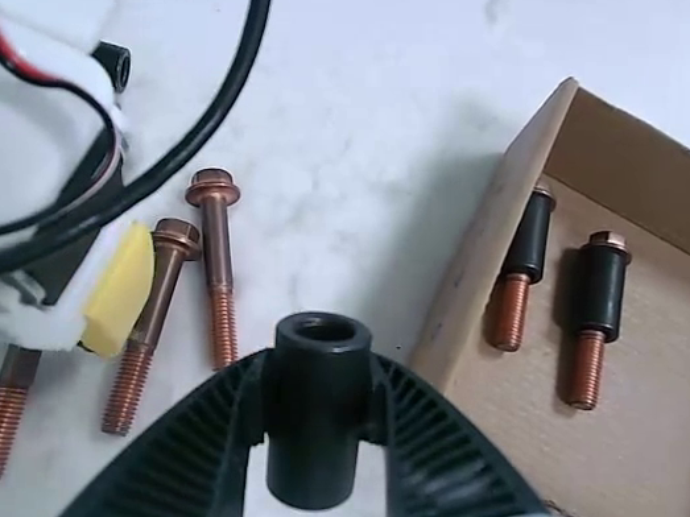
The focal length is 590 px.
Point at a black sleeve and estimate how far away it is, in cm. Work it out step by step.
Location: (317, 447)
Opposite edges: (310, 510), (322, 312)
Apparent span = √((322 - 310)² + (510 - 312)²) = 198 px
True span ≈ 4.2 cm
Distance from the camera = focal length × true span / apparent span = 590 × 4.2 / 198 = 12.5 cm
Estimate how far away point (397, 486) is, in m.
0.09
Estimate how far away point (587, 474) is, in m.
0.23
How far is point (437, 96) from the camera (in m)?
0.28
